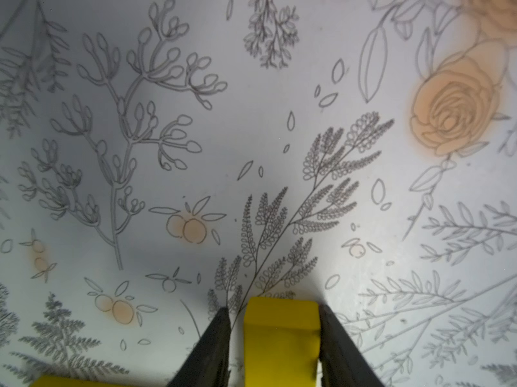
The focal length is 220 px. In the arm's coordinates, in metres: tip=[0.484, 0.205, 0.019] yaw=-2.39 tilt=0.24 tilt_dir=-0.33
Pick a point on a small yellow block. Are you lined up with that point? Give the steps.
Small yellow block: pixel (282, 323)
Where the gripper would land: (272, 318)
Offset right in the picture ≈ 0.005 m
Offset up in the picture ≈ 0.007 m (measured parallel to the ground, though from here the point appears below the landing spot)
Picture right, in the arm's axes = (cos(yaw), sin(yaw)) = (cos(-2.39), sin(-2.39)) = (-0.731, -0.683)
Picture up, in the arm's axes = (-sin(yaw), cos(yaw)) = (0.683, -0.731)
Move = offset right × picture right + offset up × picture up = 0.005 × (-0.731, -0.683) + 0.007 × (0.683, -0.731) = (0.001, -0.009) m
New position = tip + move = (0.484, 0.205) + (0.001, -0.009) = (0.485, 0.196) m
Length of the move = √(0.001² + (-0.009)²) = 0.009 m
Lined up (within 0.02 m)? 0.009 < 0.02, so yes
